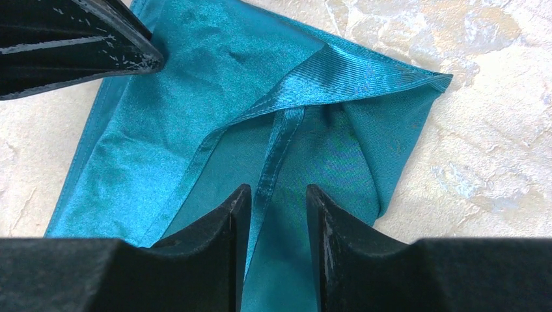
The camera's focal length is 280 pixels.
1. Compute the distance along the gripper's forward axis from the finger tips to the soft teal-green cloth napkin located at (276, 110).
roughly 3.6 cm
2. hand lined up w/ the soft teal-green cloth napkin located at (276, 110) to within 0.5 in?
no
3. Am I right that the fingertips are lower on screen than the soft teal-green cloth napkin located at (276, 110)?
yes
